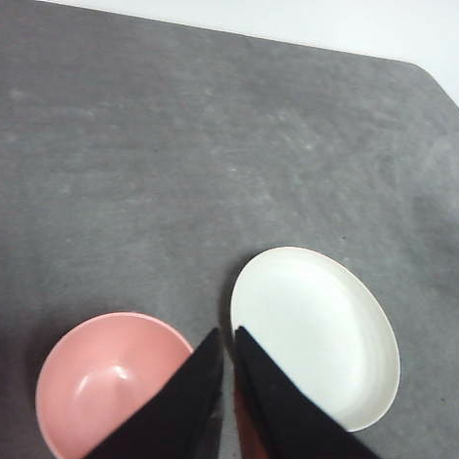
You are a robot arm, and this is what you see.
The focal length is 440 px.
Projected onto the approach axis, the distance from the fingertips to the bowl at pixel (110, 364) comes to 202 mm.
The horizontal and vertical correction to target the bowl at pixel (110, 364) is 100 mm to the left and 159 mm down.
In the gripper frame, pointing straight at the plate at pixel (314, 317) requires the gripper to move down.
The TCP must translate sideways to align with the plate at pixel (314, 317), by 94 mm to the right.
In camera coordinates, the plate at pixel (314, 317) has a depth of 497 mm.
